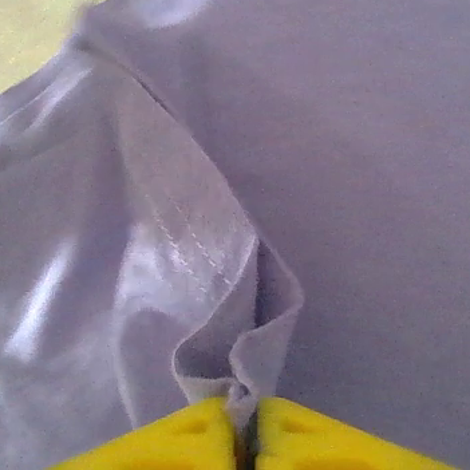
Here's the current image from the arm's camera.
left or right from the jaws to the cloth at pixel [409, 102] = right
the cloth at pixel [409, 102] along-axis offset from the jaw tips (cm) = 10.2
